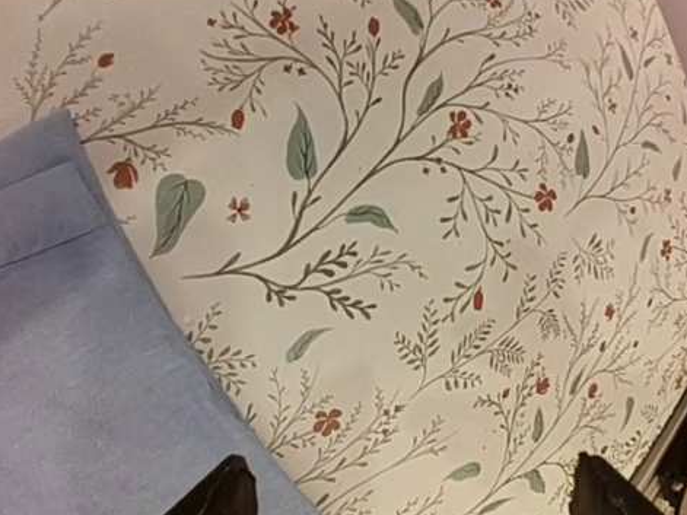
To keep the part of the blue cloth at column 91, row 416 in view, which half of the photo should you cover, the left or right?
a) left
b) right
b)
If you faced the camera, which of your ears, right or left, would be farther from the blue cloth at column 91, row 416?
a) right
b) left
b)
